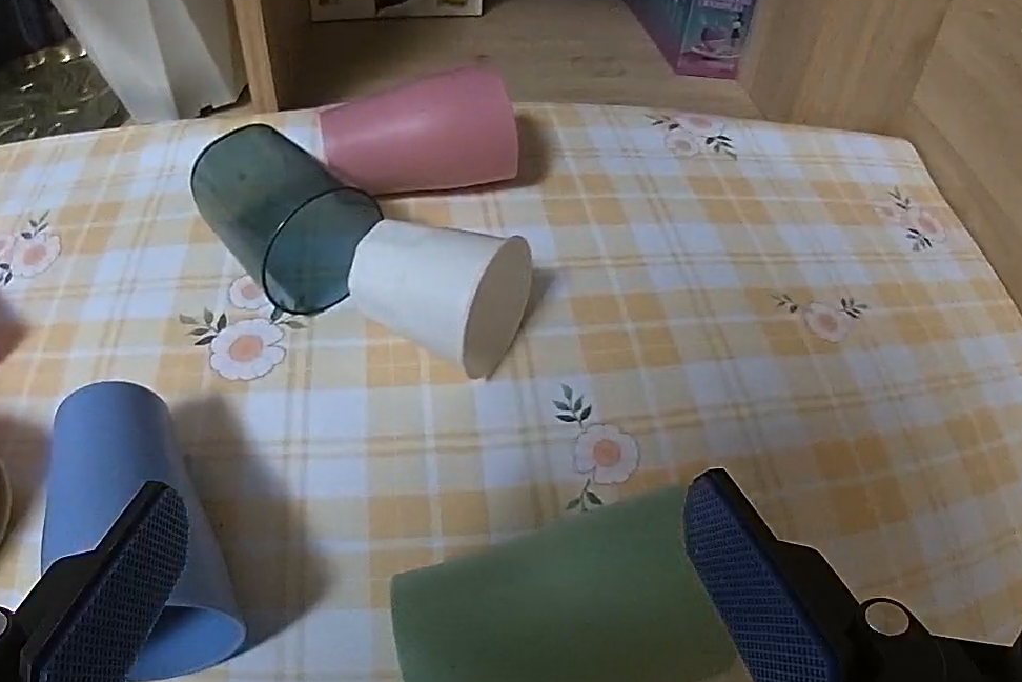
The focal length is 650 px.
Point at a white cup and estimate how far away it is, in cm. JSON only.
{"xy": [454, 291], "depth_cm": 26.4}
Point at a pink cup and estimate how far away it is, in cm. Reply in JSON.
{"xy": [443, 128], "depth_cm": 34.6}
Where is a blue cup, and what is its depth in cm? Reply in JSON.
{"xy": [116, 438], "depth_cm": 21.7}
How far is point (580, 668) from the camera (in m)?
0.170
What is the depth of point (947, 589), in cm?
21.6
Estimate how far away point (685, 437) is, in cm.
28.0
